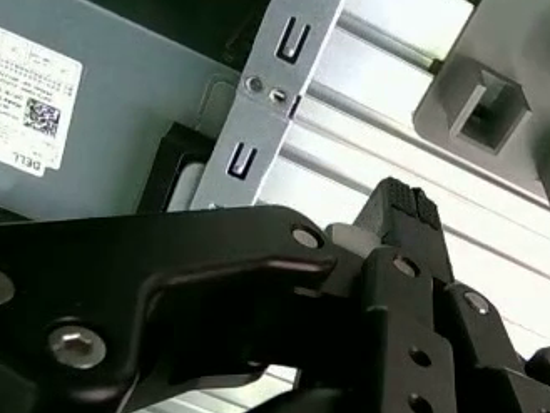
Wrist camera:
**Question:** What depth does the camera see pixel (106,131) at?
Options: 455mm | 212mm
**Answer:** 212mm

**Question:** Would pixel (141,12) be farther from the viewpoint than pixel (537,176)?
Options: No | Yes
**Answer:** No

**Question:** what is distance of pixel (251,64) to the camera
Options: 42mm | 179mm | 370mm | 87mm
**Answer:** 179mm

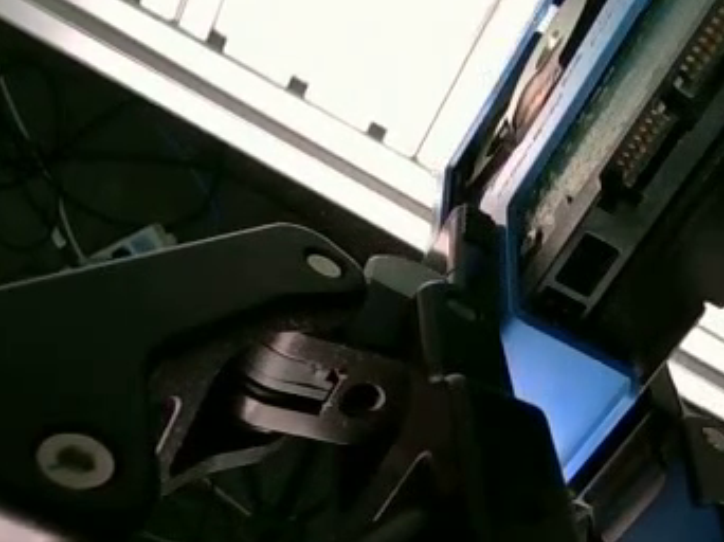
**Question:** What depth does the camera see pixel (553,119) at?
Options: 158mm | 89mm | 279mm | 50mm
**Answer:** 158mm

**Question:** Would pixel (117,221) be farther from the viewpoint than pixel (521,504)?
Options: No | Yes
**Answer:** Yes

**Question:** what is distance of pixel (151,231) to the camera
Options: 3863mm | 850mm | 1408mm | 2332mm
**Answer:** 1408mm

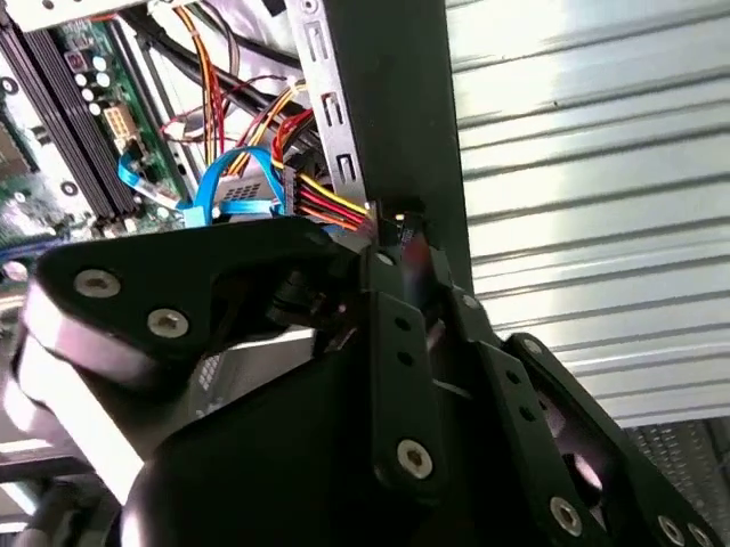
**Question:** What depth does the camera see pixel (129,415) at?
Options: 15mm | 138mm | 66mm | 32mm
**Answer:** 66mm

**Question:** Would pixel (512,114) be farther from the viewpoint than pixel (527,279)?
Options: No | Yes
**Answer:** No

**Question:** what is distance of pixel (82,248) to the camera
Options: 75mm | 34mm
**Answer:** 75mm

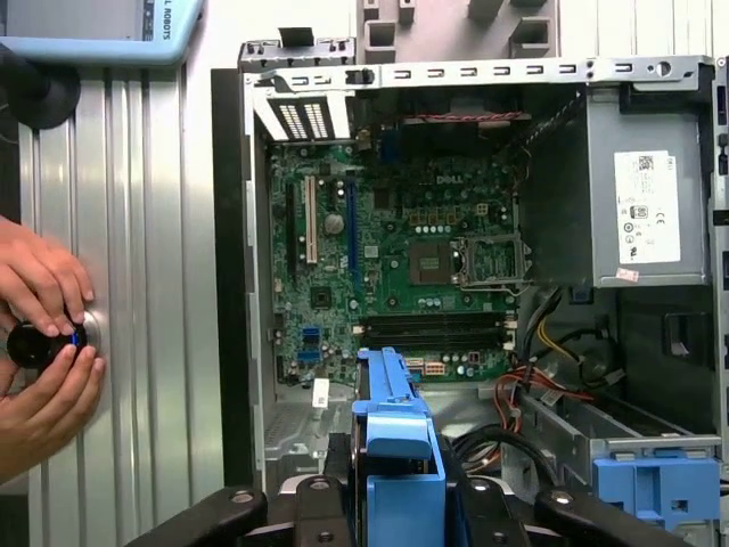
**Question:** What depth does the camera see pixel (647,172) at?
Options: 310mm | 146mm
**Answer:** 310mm

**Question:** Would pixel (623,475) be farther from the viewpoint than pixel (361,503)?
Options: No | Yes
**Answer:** Yes

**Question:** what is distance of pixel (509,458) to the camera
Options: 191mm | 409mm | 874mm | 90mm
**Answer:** 409mm

